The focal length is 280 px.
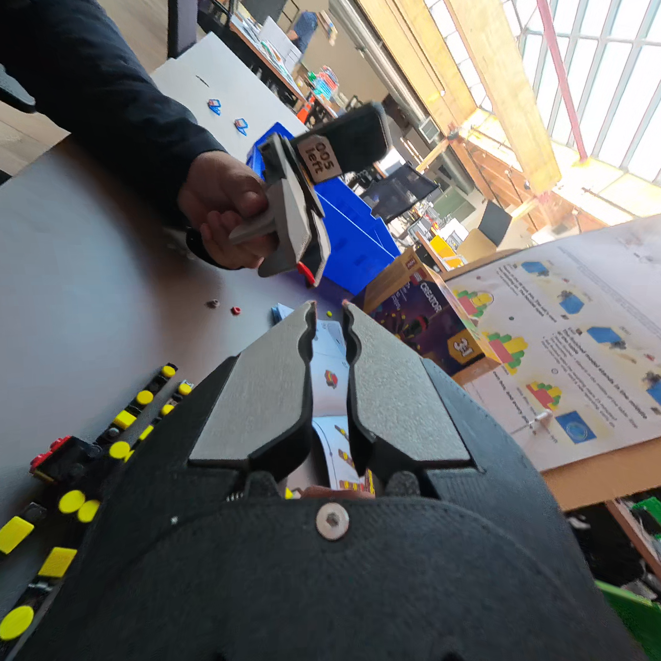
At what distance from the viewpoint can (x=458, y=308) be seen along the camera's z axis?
34.4 cm

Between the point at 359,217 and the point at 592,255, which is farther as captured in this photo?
the point at 359,217

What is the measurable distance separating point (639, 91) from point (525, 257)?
6.958 m

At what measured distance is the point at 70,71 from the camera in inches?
9.37

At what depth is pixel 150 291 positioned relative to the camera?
226 mm

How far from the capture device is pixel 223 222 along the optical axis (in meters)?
0.229

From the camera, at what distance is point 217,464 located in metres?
0.063

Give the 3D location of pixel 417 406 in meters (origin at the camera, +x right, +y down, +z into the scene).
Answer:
(0.024, 0.021, 0.077)

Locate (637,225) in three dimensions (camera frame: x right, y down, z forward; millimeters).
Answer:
(485, -166, 439)

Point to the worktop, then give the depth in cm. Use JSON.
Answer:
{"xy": [89, 286], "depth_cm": 19.4}

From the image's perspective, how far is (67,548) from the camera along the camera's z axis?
11.1 centimetres

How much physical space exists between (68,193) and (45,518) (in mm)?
239

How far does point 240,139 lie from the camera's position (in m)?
0.609

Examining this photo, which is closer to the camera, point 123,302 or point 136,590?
point 136,590

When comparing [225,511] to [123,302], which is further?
[123,302]

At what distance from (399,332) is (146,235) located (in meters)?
0.301

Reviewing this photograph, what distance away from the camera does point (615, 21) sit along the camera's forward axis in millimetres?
4177

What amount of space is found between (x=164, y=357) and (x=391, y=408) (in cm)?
18.5
